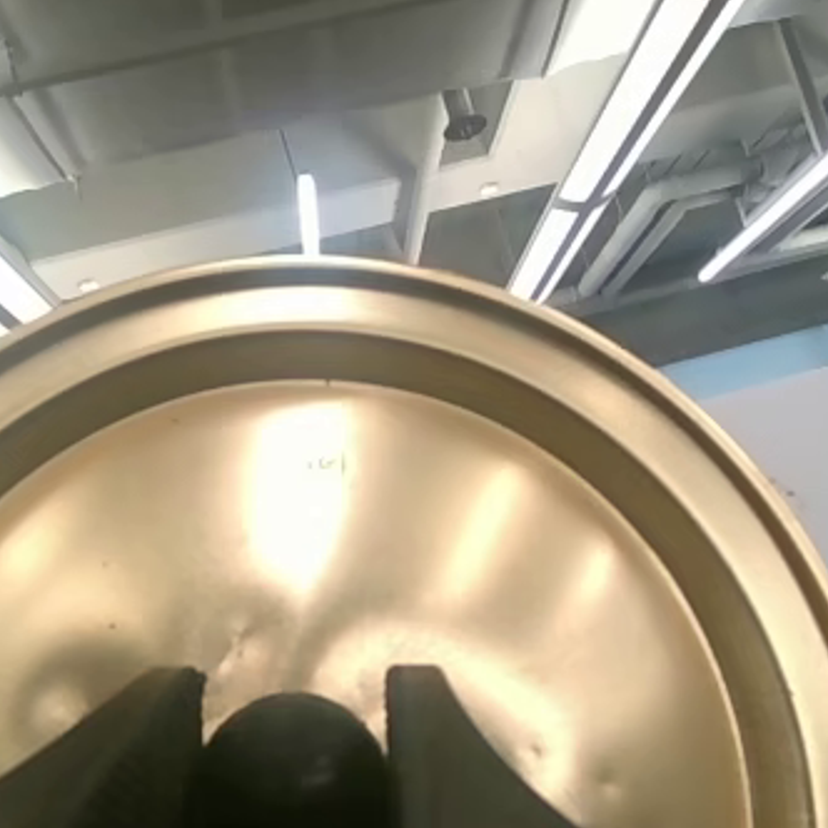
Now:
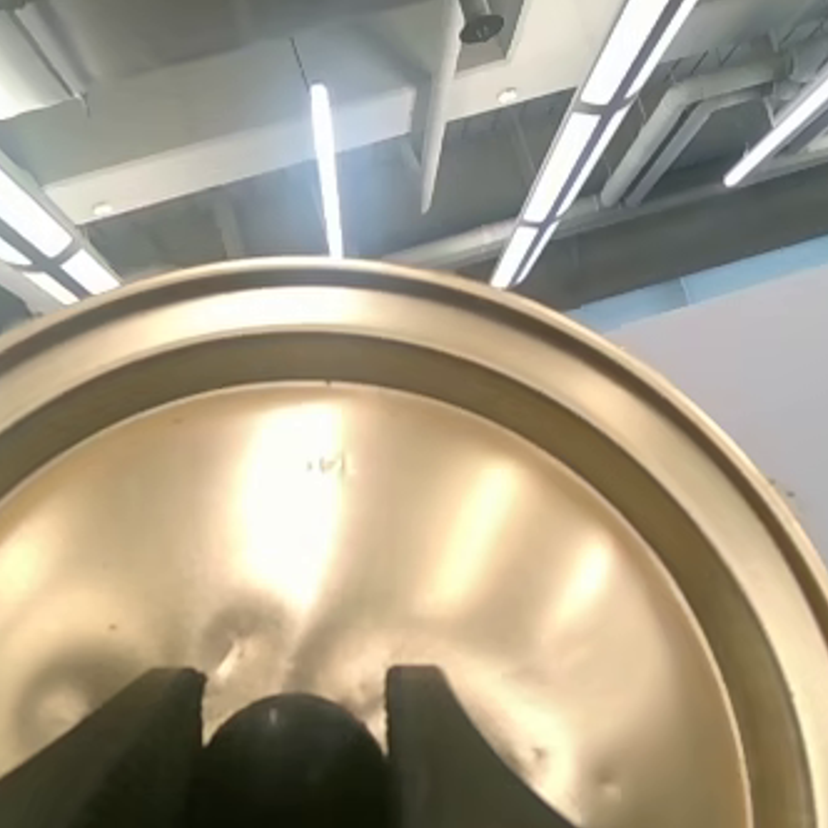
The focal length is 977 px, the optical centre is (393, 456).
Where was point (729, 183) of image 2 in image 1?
[703, 278]
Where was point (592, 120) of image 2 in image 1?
[570, 216]
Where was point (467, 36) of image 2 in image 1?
[451, 134]
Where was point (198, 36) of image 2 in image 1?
[191, 126]
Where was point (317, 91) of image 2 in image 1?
[305, 180]
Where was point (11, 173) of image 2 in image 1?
[0, 249]
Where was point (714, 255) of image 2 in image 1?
[689, 348]
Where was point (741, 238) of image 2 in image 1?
[715, 331]
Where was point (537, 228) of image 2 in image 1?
hidden
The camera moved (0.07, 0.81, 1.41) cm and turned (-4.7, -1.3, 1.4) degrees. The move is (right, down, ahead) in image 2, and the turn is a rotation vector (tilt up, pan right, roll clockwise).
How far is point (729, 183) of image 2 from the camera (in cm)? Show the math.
Same point in image 1: (703, 278)
Lens distortion: small
Without the rotation = (703, 278) rotated by (4.7, 1.3, -1.4) degrees = (728, 184)
Shift in x = 728 − 729 = -1 px, too small to triangulate
Estimated depth ≈ 508.1 cm
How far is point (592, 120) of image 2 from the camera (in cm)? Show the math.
Same point in image 1: (570, 216)
Lens distortion: small
Without the rotation = (570, 216) rotated by (4.7, 1.3, -1.4) degrees = (591, 123)
Shift in y = 123 − 120 = 3 px, too small to triangulate
Estimated depth ≈ 319.8 cm
